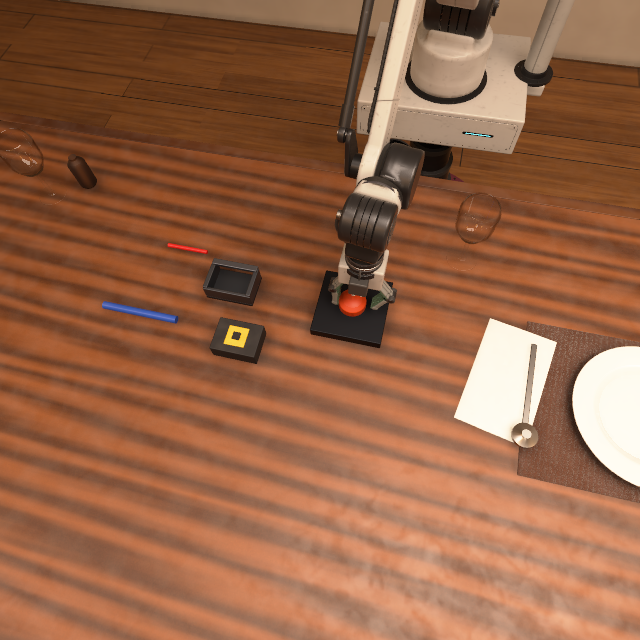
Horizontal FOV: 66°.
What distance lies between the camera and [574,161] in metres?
2.10

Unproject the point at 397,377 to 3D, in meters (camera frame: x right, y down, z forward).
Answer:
(0.146, 0.108, 0.926)

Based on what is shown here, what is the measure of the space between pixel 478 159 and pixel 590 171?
0.46 meters

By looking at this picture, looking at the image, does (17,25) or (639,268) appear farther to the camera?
(17,25)

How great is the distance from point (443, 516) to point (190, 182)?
896 millimetres

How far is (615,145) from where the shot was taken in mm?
2133

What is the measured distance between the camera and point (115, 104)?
2371mm

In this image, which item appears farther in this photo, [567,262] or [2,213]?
[2,213]

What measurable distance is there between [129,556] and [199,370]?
334 mm

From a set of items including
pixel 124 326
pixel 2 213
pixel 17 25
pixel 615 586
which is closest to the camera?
pixel 615 586

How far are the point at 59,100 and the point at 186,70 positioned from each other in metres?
0.63

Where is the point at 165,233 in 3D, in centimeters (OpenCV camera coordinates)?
(-34.5, -19.3, 109.6)

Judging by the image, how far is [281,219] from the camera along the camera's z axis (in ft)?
3.61

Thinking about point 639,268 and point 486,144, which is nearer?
point 639,268

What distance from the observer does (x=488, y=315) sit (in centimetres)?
97.5

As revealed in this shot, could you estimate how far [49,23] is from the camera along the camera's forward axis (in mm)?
2675

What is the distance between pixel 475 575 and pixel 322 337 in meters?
0.48

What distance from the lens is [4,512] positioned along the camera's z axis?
84.7cm

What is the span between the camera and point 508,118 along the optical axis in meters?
1.10

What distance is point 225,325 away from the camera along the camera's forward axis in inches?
37.34

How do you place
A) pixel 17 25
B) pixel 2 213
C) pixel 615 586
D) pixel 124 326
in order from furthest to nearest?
pixel 17 25
pixel 2 213
pixel 124 326
pixel 615 586

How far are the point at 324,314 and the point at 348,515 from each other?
0.37 metres

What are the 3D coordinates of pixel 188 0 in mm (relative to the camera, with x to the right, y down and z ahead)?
(-692, -1681, 2584)
